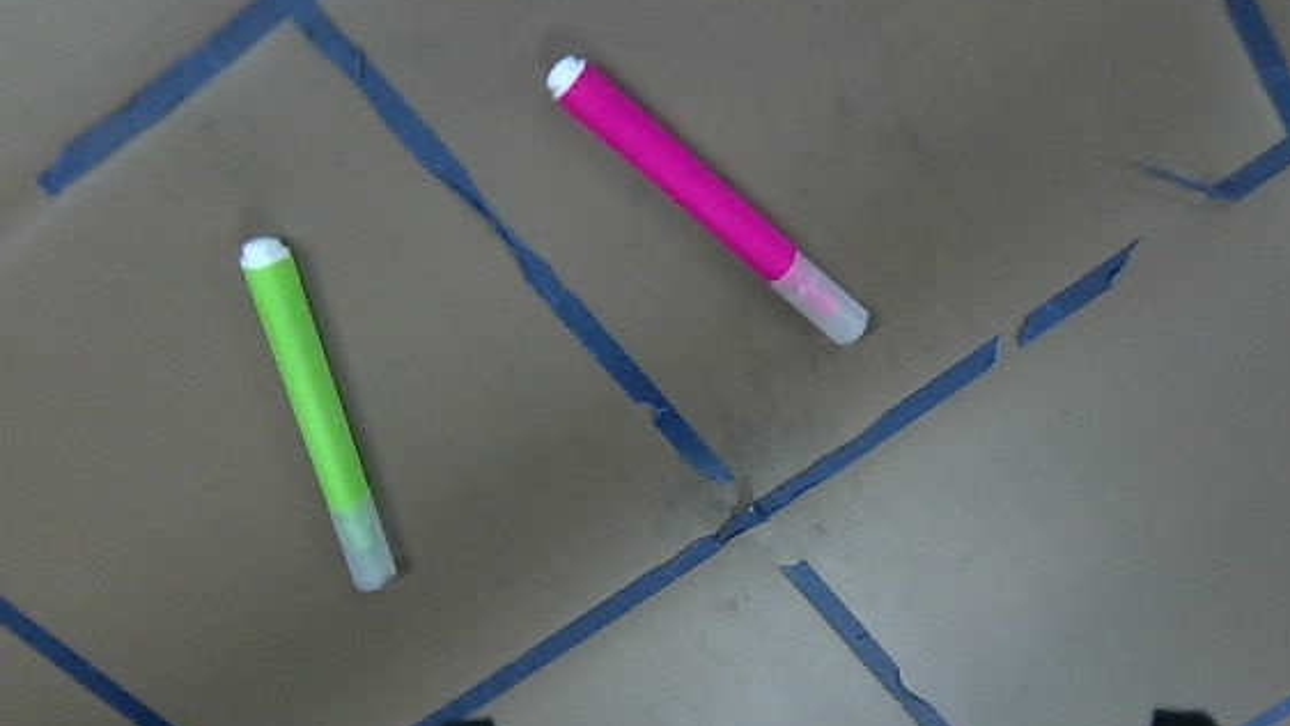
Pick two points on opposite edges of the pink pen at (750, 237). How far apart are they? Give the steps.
Actual size: about 13.3 cm
Endpoints: (557, 67), (860, 334)
Apparent size = sqrt((860 - 557)^2 + (334 - 67)^2) = 404 px
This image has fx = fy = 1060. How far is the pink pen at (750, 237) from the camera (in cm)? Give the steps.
Depth = focal length * actual size / apparent size = 1060 * 13.3 / 404 = 34.9 cm
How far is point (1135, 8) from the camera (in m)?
0.343
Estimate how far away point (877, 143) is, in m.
0.352
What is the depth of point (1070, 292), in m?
0.380
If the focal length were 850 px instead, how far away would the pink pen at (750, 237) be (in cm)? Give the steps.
Depth = focal length * actual size / apparent size = 850 * 13.3 / 404 = 28.0 cm
